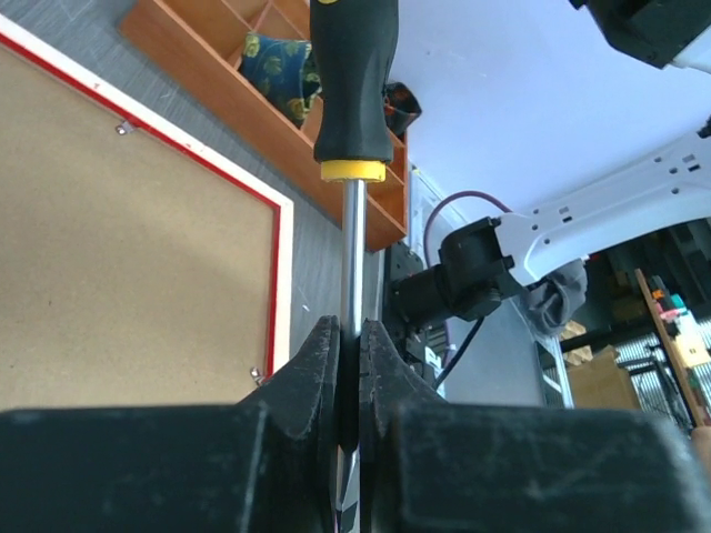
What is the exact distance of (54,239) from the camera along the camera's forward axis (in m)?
0.284

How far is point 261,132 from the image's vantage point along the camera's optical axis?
1.548 feet

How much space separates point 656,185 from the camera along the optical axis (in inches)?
16.14

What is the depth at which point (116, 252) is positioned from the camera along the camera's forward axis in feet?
1.024

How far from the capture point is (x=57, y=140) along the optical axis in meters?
0.312

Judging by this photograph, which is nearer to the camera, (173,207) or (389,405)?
(389,405)

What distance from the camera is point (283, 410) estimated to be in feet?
0.256

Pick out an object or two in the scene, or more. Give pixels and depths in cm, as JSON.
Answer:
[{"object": "black-and-yellow screwdriver", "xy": [354, 78], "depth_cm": 11.1}]

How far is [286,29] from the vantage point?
556 mm

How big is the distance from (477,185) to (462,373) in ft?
1.138

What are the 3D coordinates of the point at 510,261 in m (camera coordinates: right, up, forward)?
(0.151, 0.005, 0.467)

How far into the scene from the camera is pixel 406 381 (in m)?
0.093

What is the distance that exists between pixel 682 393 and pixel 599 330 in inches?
29.86

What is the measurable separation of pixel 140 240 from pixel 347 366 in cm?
26.9

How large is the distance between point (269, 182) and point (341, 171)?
384 millimetres

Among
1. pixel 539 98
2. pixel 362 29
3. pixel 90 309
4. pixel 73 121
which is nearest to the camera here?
pixel 362 29

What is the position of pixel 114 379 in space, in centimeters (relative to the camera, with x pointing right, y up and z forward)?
(-14.0, -6.6, 27.7)

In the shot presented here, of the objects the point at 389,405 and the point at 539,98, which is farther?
the point at 539,98
